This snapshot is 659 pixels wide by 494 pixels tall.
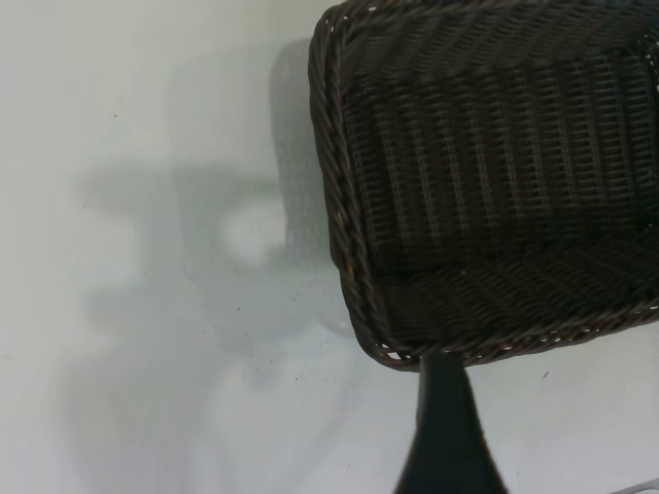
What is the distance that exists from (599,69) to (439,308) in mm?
208

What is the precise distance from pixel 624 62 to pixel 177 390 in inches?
14.83

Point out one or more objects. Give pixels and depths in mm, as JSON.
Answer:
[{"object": "basket", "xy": [494, 175], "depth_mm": 436}]

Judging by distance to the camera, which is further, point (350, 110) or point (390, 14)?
point (350, 110)

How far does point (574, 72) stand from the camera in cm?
43.7

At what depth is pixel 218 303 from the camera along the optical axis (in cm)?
41.6

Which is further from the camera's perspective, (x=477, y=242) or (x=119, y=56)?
(x=477, y=242)

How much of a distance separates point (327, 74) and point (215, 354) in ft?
0.660

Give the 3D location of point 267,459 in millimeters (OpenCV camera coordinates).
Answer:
(-47, 138, 427)

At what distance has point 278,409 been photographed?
1.403ft

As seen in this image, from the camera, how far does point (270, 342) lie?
0.425 meters

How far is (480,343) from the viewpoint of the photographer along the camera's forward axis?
1.130 feet

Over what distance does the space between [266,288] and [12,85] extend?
0.197 m

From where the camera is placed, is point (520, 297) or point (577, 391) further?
point (577, 391)

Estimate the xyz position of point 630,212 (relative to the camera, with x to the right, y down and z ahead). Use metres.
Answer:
(0.209, -0.030, 0.453)

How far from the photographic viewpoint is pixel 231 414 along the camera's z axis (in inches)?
16.57

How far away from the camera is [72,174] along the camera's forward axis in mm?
394

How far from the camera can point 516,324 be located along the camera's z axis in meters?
0.354
